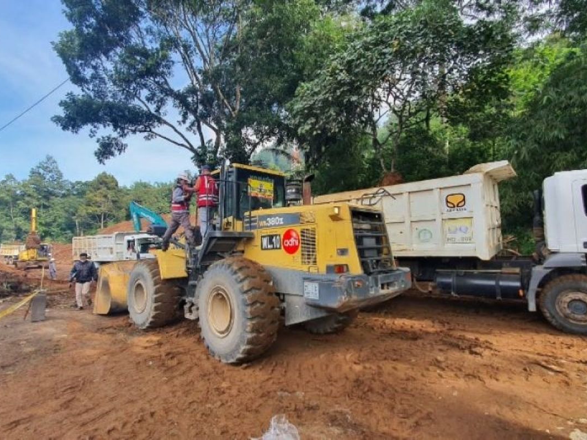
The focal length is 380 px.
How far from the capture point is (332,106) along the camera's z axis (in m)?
9.47

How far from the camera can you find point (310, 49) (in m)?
10.4

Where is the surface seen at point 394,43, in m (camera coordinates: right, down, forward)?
(2.30, -4.04, 8.64)

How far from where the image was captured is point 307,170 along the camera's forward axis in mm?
12557

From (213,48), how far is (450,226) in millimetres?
10304

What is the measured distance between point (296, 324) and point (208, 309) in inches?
68.1

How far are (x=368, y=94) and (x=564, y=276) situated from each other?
6074 millimetres

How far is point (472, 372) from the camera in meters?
4.07

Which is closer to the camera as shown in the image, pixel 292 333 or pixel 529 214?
pixel 292 333

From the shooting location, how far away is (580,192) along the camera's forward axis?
5.58 meters

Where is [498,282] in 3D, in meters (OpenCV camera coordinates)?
(3.31, 1.01, 6.12)

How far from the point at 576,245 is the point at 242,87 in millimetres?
10190

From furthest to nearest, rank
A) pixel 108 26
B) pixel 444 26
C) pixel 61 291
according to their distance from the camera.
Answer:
pixel 108 26 → pixel 61 291 → pixel 444 26

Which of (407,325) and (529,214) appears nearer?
(407,325)

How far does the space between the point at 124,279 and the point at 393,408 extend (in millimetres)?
6018

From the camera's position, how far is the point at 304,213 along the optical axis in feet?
14.3

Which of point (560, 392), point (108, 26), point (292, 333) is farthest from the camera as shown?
point (108, 26)

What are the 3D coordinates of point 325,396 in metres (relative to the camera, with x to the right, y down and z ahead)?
(0.31, 1.68, 3.59)

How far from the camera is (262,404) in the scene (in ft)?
11.3

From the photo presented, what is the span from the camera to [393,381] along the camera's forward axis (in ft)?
12.7

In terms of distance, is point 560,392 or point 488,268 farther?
point 488,268

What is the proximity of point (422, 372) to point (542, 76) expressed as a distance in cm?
1070

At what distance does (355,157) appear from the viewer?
39.4 feet
